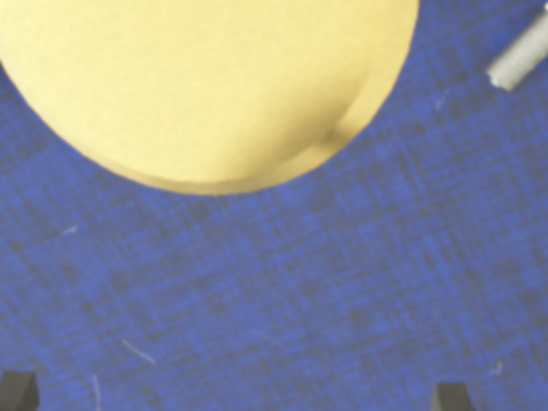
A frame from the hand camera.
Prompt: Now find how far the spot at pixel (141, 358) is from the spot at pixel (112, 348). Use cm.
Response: 1.2

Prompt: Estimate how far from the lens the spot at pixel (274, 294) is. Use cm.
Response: 27.1

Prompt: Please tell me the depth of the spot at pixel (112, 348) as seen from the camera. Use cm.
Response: 29.3

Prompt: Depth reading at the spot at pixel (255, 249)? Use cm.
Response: 26.5

